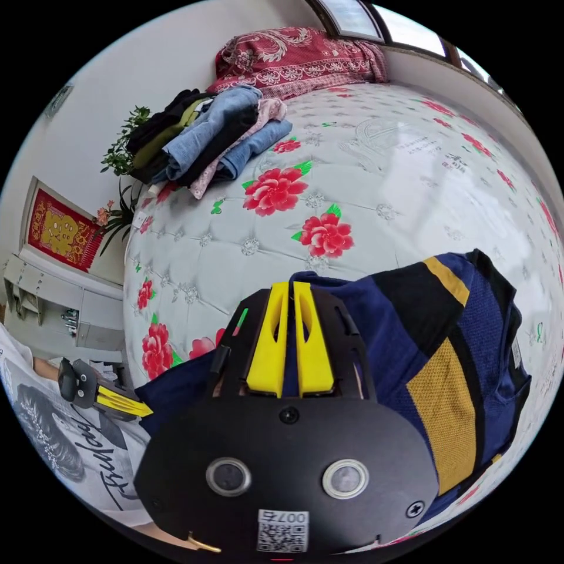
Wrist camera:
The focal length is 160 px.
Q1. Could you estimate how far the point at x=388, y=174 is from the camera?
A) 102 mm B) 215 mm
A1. B)

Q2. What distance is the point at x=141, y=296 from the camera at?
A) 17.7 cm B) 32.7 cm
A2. B)

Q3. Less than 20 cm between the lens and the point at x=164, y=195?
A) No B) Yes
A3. A)

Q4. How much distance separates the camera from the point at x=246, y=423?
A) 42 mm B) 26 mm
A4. A)

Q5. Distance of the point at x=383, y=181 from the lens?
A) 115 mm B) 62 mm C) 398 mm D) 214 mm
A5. D)

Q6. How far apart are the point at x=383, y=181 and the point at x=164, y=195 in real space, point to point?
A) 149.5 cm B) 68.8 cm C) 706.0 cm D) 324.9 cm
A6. B)

